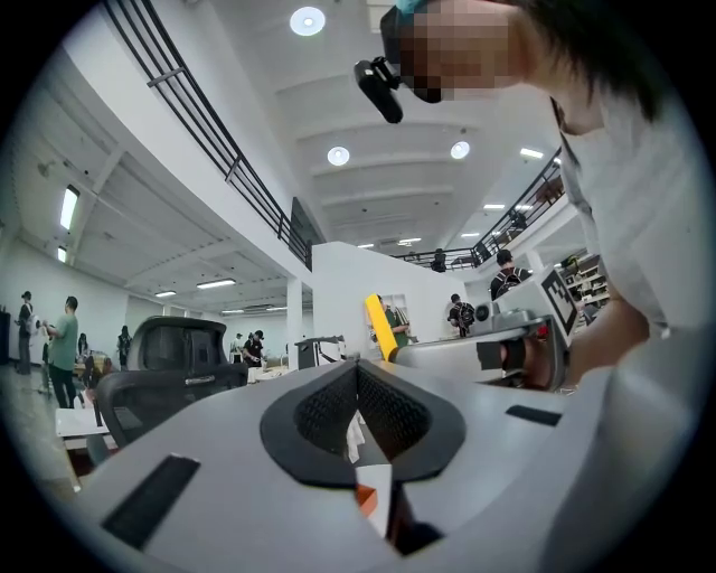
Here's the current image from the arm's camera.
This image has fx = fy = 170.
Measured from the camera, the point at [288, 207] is 3.71 m away.
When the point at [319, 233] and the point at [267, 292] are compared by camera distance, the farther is the point at [319, 233].
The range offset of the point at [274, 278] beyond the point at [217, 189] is 2.38 m.
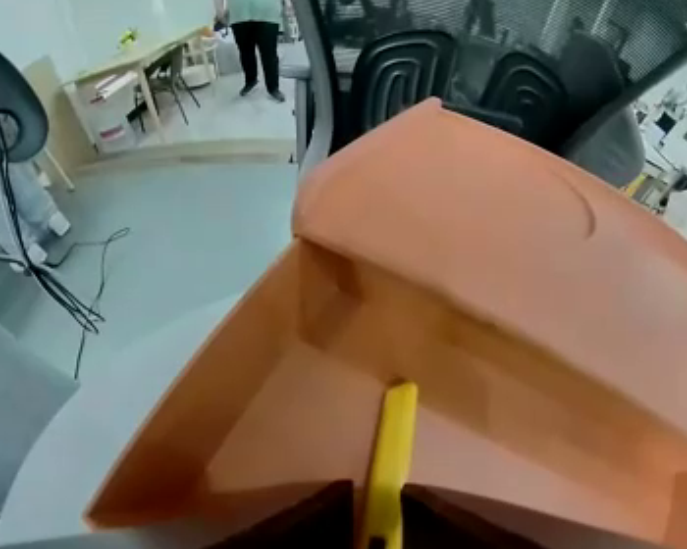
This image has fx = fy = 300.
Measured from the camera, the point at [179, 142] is 2.20 m away.
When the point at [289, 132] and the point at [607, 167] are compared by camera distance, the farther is the point at [289, 132].
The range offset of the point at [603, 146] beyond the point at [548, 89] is 0.10 m.
